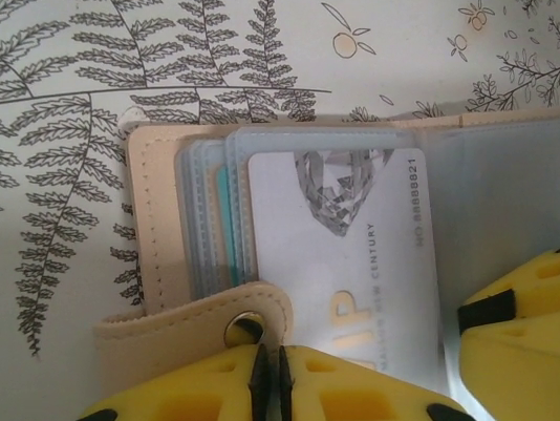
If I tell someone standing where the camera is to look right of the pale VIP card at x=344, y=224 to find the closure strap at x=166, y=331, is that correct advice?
no
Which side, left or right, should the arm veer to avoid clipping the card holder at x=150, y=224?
right
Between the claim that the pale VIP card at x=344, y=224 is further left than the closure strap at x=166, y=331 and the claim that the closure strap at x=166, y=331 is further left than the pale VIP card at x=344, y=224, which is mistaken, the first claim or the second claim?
the first claim
